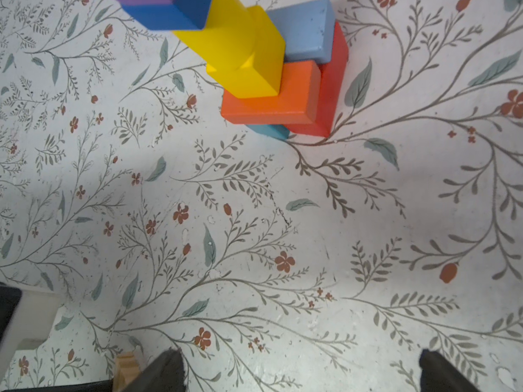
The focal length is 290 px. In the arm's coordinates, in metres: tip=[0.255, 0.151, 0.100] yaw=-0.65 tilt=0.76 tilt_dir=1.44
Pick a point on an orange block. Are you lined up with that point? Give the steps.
Orange block: pixel (292, 107)
Going straight down, the gripper lands at: (361, 318)
Error right in the image ≈ -0.022 m
Error up in the image ≈ 0.111 m
Image right, in the arm's axes = (cos(yaw), sin(yaw)) = (cos(-0.65), sin(-0.65)) = (0.796, -0.605)
Image up, in the arm's axes = (-sin(yaw), cos(yaw)) = (0.605, 0.796)
Move = error right · image right + error up · image up = -0.022 · (0.796, -0.605) + 0.111 · (0.605, 0.796) = (0.050, 0.102) m
Target = tip + move = (0.255, 0.151) + (0.050, 0.102) = (0.305, 0.253) m
Distance to move = √(0.050² + 0.102²) = 0.114 m
Lined up (within 0.02 m)? 0.114 ≥ 0.02, so no
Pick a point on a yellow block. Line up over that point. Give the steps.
Yellow block: pixel (224, 41)
Going straight down, the gripper lands at: (361, 318)
Error right in the image ≈ -0.033 m
Error up in the image ≈ 0.121 m
Image right, in the arm's axes = (cos(yaw), sin(yaw)) = (cos(-0.65), sin(-0.65)) = (0.796, -0.605)
Image up, in the arm's axes = (-sin(yaw), cos(yaw)) = (0.605, 0.796)
Move = error right · image right + error up · image up = -0.033 · (0.796, -0.605) + 0.121 · (0.605, 0.796) = (0.047, 0.116) m
Target = tip + move = (0.255, 0.151) + (0.047, 0.116) = (0.302, 0.267) m
Distance to move = √(0.047² + 0.116²) = 0.125 m
Lined up before moving (within 0.02 m)? 0.125 ≥ 0.02, so no
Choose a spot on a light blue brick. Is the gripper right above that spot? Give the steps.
Light blue brick: pixel (306, 22)
Going straight down, the gripper lands at: (361, 318)
Error right in the image ≈ -0.013 m
Error up in the image ≈ 0.157 m
Image right, in the arm's axes = (cos(yaw), sin(yaw)) = (cos(-0.65), sin(-0.65)) = (0.796, -0.605)
Image up, in the arm's axes = (-sin(yaw), cos(yaw)) = (0.605, 0.796)
Move = error right · image right + error up · image up = -0.013 · (0.796, -0.605) + 0.157 · (0.605, 0.796) = (0.085, 0.133) m
Target = tip + move = (0.255, 0.151) + (0.085, 0.133) = (0.340, 0.284) m
Distance to move = √(0.085² + 0.133²) = 0.158 m
Lined up (within 0.02 m)? 0.158 ≥ 0.02, so no
